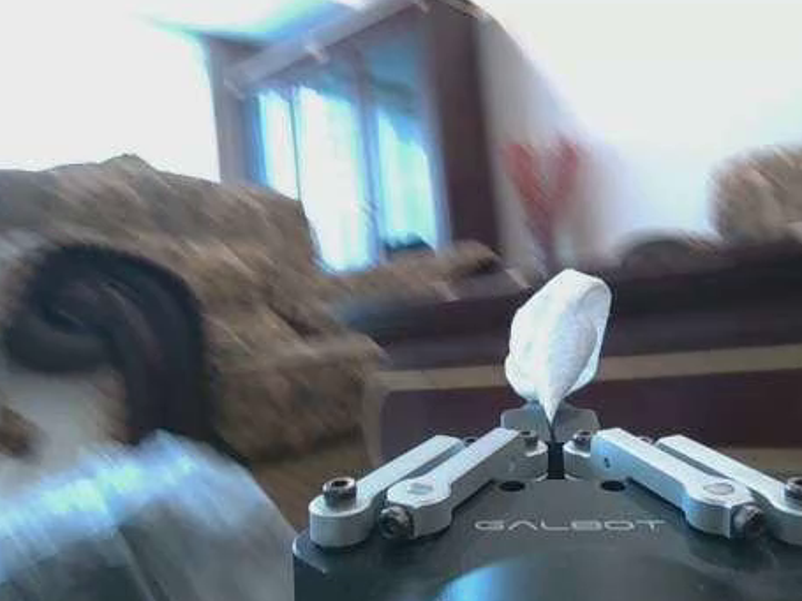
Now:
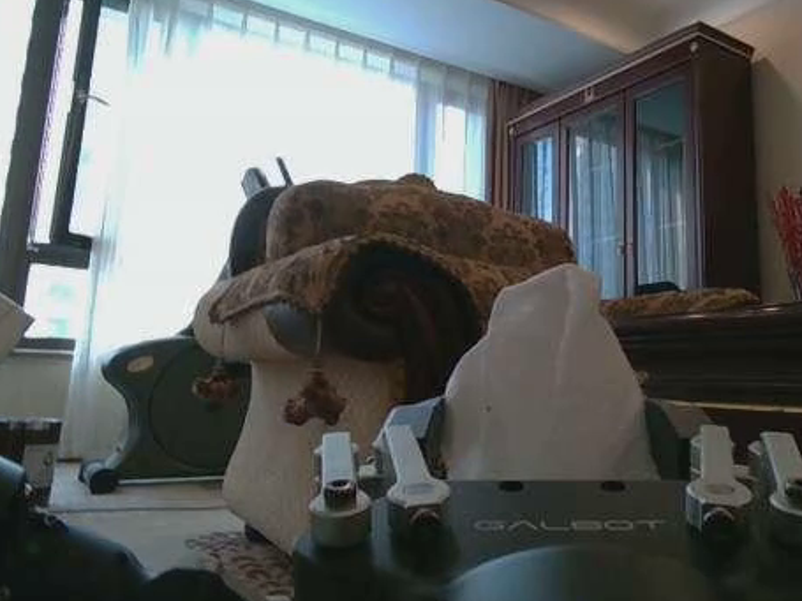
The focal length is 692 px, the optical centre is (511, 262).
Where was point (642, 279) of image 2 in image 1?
[389, 239]
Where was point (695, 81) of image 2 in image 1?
[424, 38]
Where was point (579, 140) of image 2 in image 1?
[307, 95]
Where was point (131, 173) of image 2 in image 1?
out of view
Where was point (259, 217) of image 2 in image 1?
out of view
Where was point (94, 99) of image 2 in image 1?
out of view
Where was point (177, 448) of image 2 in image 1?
out of view
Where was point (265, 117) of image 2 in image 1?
out of view
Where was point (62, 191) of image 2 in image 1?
out of view
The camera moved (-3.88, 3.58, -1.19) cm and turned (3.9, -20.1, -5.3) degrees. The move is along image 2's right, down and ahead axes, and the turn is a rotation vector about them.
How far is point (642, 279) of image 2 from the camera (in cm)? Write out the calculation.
In image 1: (389, 239)
Lens distortion: small
With the camera's turn undone = (389, 239) rotated by (-3.9, 20.1, 5.3) degrees = (634, 287)
Shift in x = 634 - 642 = -8 px, too small to triangulate
Depth: about 339.2 cm
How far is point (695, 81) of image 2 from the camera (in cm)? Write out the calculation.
In image 1: (424, 38)
Lens distortion: small
With the camera's turn undone = (424, 38) rotated by (-3.9, 20.1, 5.3) degrees = (688, 89)
Shift in y = 89 - 81 = 8 px, too small to triangulate
Depth: about 319.6 cm
